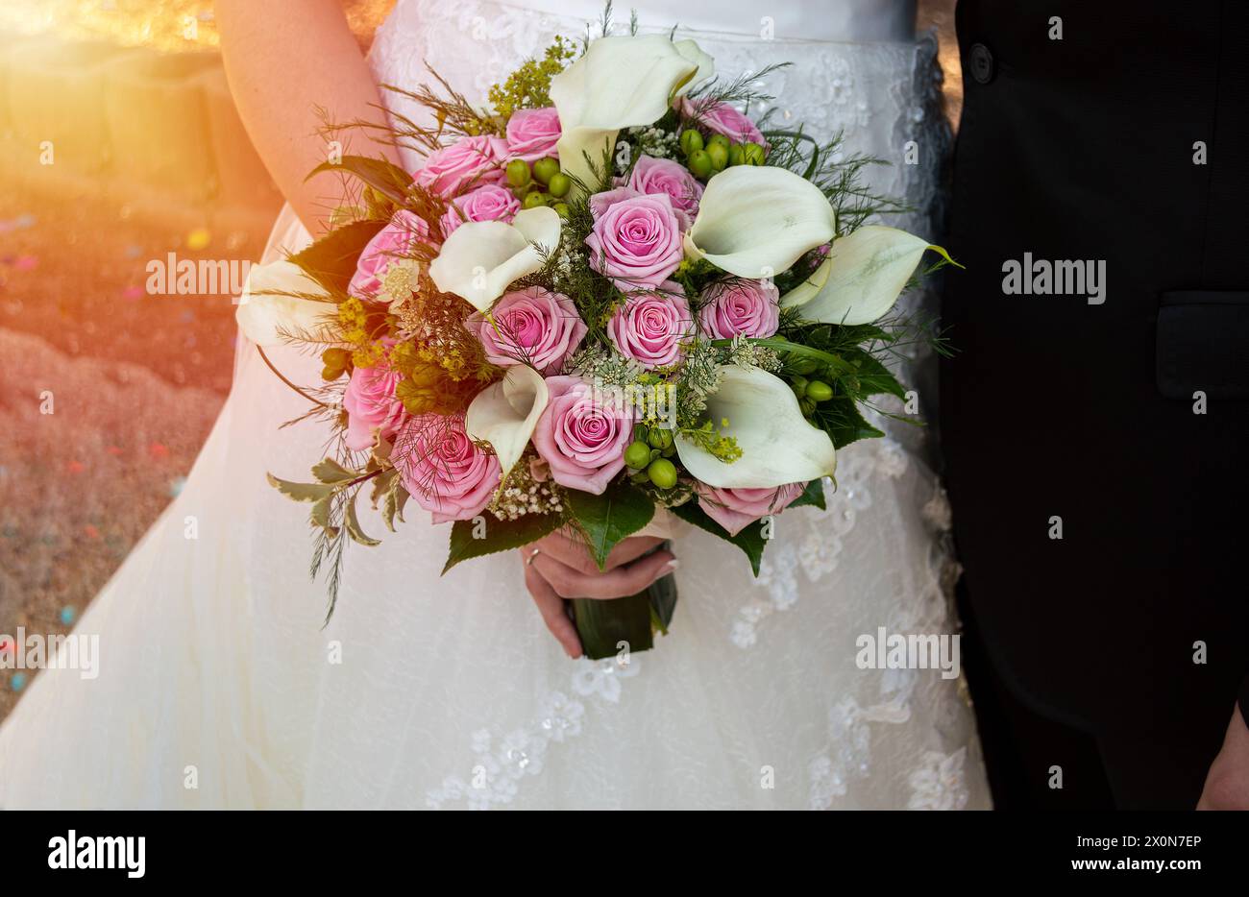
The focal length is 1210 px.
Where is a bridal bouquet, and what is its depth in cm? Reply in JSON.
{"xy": [588, 319], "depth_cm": 65.0}
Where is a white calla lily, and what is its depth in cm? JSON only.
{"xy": [760, 435], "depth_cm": 63.9}
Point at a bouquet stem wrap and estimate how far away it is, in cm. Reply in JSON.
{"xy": [624, 618], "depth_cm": 79.8}
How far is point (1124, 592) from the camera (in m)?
0.80
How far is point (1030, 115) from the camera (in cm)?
78.6
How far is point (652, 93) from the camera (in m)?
0.63
